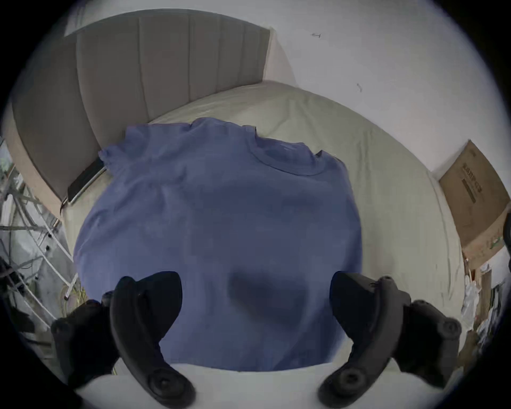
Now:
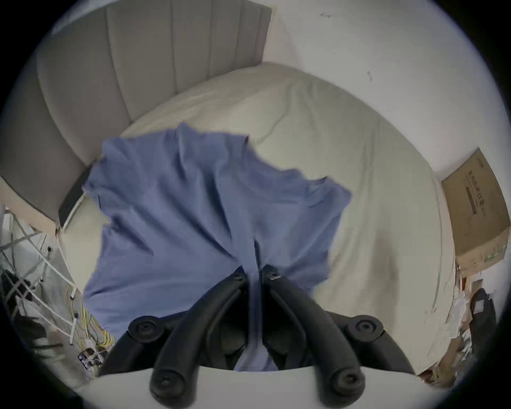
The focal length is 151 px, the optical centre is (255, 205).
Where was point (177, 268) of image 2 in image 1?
[190, 230]
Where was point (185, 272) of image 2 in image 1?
[198, 234]
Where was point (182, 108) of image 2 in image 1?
[195, 112]
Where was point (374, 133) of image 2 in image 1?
[367, 135]
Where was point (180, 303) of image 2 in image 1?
[190, 267]
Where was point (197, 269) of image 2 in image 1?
[211, 231]
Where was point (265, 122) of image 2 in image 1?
[269, 123]
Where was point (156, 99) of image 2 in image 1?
[171, 104]
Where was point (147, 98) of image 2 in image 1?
[163, 101]
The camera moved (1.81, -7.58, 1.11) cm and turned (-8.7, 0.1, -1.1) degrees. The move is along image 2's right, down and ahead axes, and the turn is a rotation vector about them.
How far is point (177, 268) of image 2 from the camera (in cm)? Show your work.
Same point in image 1: (190, 230)
Lens distortion: too large to triangulate
Estimated depth ≈ 16.4 cm
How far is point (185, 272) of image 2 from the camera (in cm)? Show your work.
Same point in image 1: (198, 234)
Lens distortion: too large to triangulate
Estimated depth ≈ 16.4 cm
